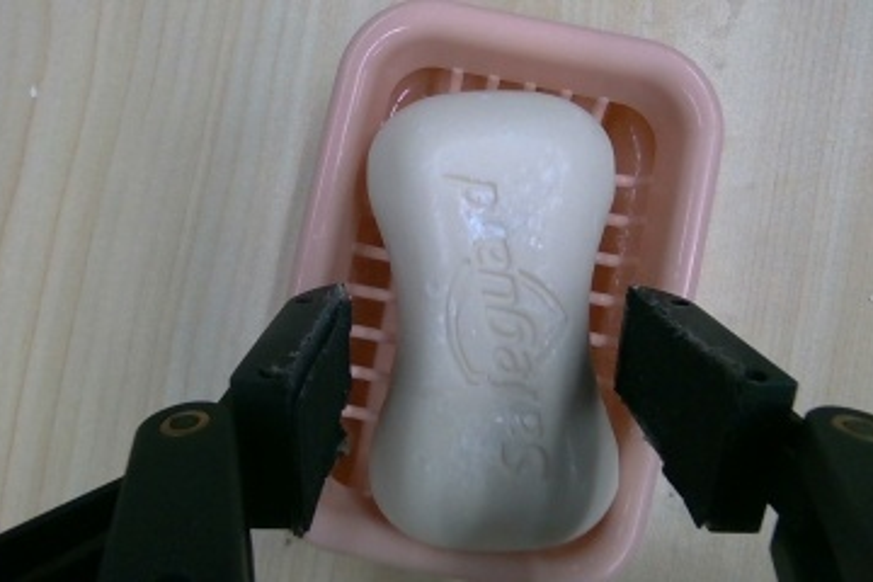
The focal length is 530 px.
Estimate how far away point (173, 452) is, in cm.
6.1
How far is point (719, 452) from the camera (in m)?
0.070
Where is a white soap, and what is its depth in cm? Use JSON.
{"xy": [493, 452], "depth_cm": 10.0}
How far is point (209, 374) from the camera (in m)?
0.146
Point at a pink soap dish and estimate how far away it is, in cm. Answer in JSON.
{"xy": [437, 47], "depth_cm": 12.4}
